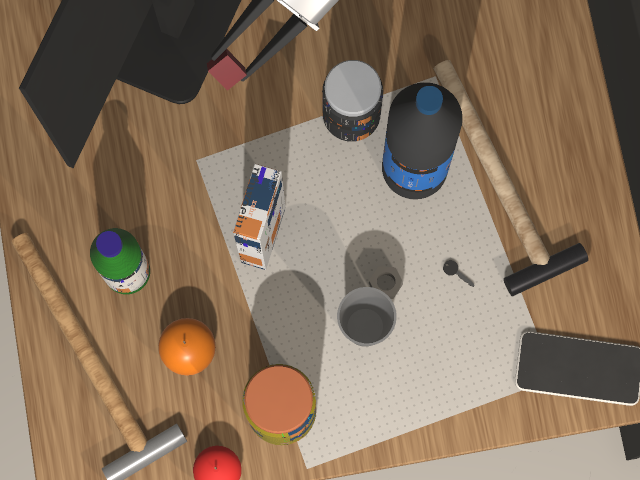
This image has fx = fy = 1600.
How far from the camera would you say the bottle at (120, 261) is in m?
1.95 meters
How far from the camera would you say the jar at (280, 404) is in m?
1.92 meters
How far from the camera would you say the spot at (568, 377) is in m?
2.06 meters
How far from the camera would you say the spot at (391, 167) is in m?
2.02 meters
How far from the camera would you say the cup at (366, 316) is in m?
2.08 meters
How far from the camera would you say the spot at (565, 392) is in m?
2.05 meters
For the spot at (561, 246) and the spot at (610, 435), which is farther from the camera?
The spot at (610, 435)
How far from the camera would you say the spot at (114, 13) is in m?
1.90 meters
